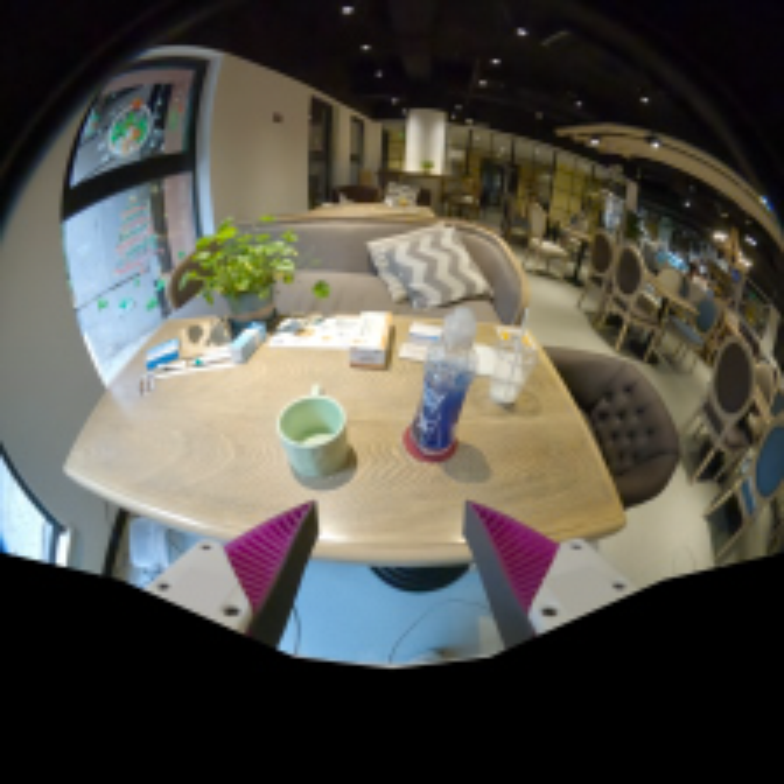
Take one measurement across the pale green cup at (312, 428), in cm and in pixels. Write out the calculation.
Actual span ≈ 12.2 cm
Edge pixels: (298, 400), (334, 472)
Span in pixels = √((334 - 298)² + (472 - 400)²) = 80 px
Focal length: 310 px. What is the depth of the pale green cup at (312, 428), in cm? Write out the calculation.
Distance from the camera = focal length · actual span / span in pixels = 310 · 12.2 / 80 = 47.3 cm
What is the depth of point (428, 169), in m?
4.123
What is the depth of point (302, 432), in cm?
47.3
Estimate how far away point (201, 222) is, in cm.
151.3
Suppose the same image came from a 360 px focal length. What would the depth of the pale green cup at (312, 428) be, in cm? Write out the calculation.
Distance from the camera = focal length · actual span / span in pixels = 360 · 12.2 / 80 = 54.9 cm
